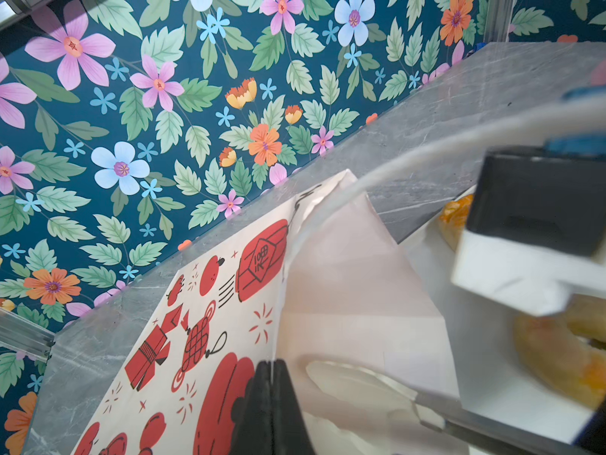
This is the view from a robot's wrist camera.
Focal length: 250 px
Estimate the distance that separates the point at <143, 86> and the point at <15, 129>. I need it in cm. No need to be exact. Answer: around 19 cm
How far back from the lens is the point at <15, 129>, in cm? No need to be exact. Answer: around 32 cm
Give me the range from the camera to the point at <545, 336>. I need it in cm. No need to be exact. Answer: around 22 cm
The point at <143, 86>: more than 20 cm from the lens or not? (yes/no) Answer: yes
